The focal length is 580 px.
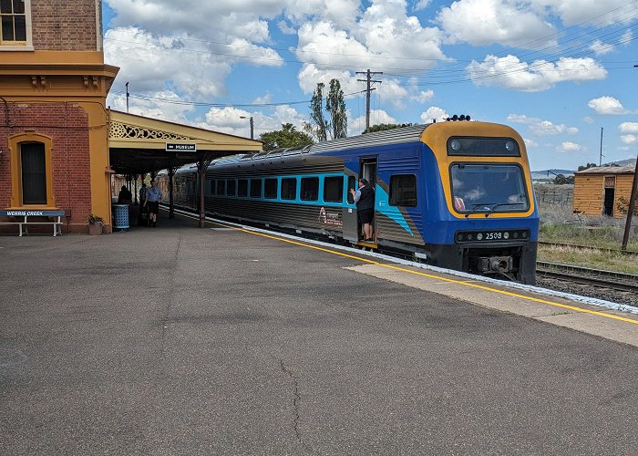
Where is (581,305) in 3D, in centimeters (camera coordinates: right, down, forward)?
(322, 96, 708)

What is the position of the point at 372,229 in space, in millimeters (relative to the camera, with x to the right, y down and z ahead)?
(1223, 31, 13211)

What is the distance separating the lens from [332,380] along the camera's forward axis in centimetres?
449

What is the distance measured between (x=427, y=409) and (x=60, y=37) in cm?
1447

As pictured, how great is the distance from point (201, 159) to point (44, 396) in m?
15.3

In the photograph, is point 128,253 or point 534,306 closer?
point 534,306

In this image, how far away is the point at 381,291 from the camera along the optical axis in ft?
26.1

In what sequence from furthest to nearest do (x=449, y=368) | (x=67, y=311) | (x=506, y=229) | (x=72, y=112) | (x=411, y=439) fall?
(x=72, y=112) > (x=506, y=229) > (x=67, y=311) > (x=449, y=368) > (x=411, y=439)

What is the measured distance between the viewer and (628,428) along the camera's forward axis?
12.0 feet

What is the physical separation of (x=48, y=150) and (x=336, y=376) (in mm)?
13165

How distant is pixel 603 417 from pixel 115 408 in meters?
3.29

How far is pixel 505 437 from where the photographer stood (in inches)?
140

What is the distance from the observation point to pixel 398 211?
38.9 feet

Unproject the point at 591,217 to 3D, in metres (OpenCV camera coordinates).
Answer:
(14.51, -0.56, 30.61)

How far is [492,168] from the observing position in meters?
11.2

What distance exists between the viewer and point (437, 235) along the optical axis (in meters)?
10.6

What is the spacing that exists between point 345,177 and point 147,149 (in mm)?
6402

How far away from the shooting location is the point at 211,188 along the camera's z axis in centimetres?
2747

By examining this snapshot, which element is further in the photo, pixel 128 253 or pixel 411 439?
pixel 128 253

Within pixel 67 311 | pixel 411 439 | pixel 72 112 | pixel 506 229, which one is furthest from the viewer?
pixel 72 112

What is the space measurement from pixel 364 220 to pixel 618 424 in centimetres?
976

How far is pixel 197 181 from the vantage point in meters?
29.2

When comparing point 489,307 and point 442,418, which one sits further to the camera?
point 489,307
